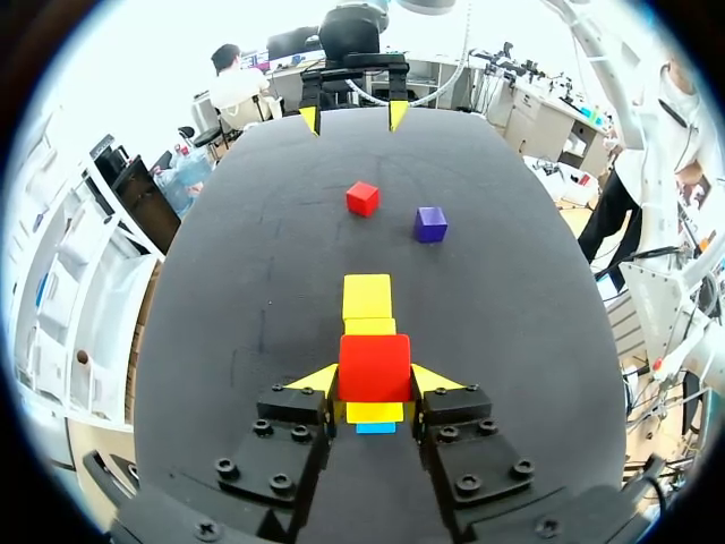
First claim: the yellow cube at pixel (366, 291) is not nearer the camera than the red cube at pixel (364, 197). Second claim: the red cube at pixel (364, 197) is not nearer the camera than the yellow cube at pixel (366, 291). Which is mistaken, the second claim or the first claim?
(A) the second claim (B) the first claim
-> (B)
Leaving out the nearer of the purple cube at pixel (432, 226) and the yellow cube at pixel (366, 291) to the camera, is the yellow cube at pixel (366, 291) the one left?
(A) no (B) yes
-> (A)
